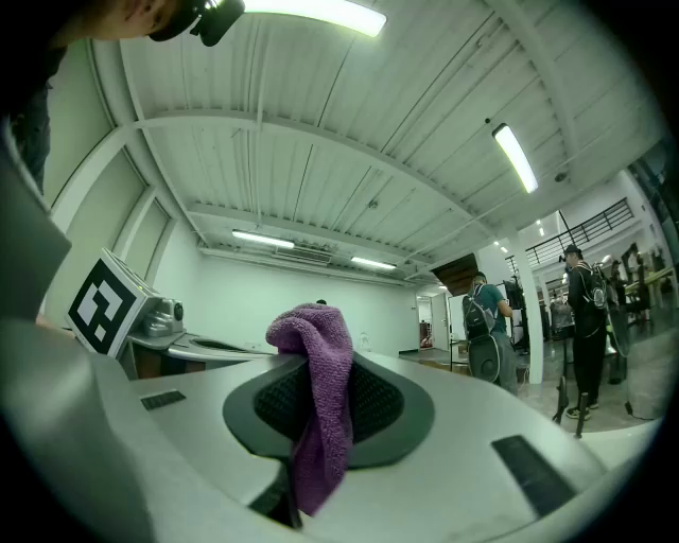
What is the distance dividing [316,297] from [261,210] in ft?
7.51

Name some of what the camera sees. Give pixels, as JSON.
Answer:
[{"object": "cloth", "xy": [318, 398]}]

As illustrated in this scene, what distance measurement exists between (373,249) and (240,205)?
2.48 meters

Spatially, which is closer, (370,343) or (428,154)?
(428,154)

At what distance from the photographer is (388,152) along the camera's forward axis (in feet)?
4.55

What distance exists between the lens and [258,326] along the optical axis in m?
3.10

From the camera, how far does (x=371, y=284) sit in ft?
14.73

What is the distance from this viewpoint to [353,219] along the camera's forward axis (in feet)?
8.19

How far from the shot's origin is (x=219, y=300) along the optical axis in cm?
292.9

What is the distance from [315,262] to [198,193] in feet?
8.40

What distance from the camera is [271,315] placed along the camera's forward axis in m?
3.27

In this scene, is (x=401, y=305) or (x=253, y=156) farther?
(x=401, y=305)

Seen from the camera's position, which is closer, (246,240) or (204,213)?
(204,213)

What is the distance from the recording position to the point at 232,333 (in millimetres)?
2851

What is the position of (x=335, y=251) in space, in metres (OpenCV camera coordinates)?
(-0.072, -0.384, 3.536)

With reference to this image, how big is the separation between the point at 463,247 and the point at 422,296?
2677 millimetres

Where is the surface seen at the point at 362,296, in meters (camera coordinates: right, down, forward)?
(0.629, 0.741, 4.252)

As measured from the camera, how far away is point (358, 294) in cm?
422.5
